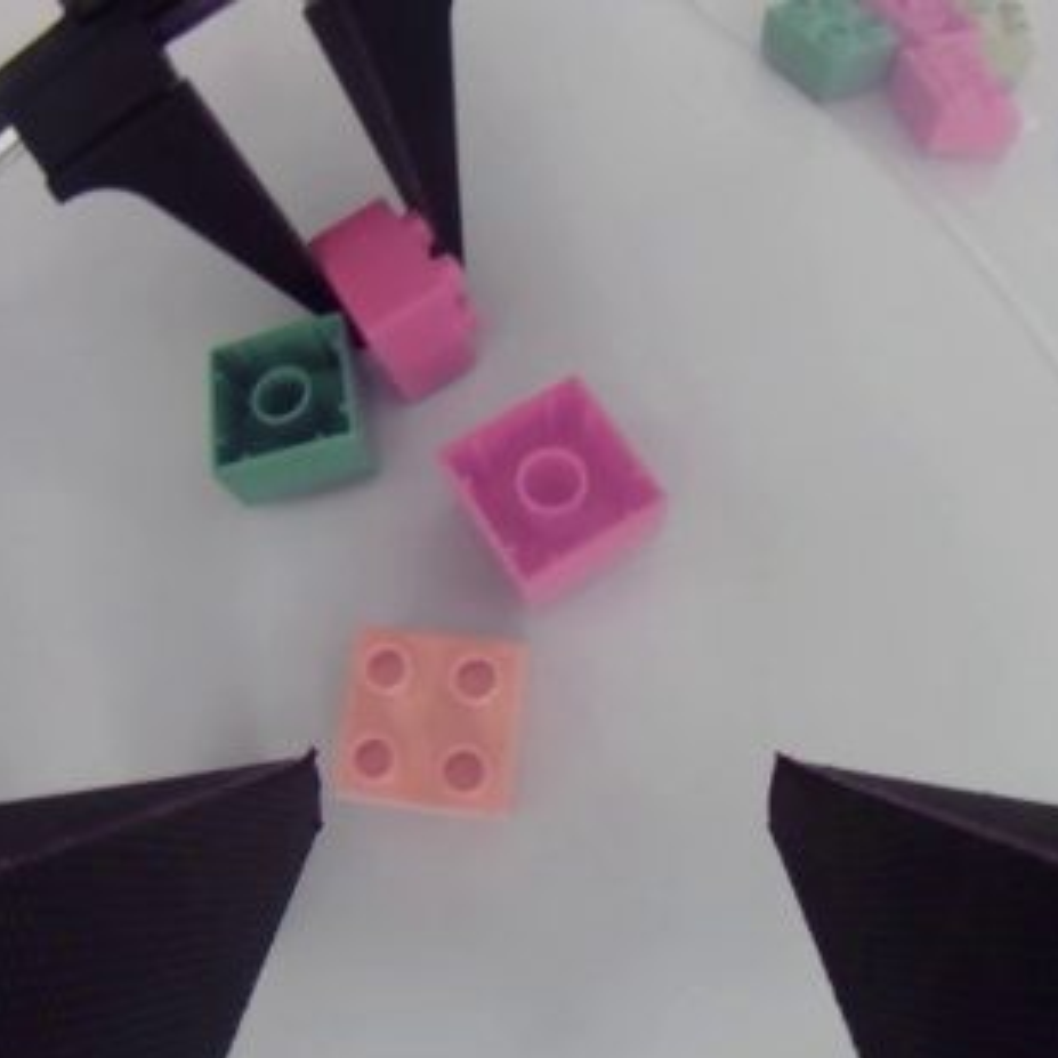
(1) What's the z-distance of the orange brick at (433,724) from the camera (inches)? A rough figure will do.
Solution: 5
(2) Can the hand, opened 3 in, get around the orange brick at (433,724)? Write 1 for yes and 0 for no.
Solution: 1
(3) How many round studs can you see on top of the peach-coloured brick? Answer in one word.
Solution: Four
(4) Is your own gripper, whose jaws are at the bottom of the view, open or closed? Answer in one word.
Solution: Open
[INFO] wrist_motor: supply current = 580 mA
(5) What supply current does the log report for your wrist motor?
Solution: The log reports a supply current of 580 mA.
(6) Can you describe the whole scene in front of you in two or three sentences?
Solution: I see several toy building bricks in pink, green and peach on a pale surface, with a small cluster of bricks in the top right corner. Another dark two-fingered gripper reaches in from the top left, with a pink brick at its fingertips. My own dark jaws are visible at the bottom left and bottom right.
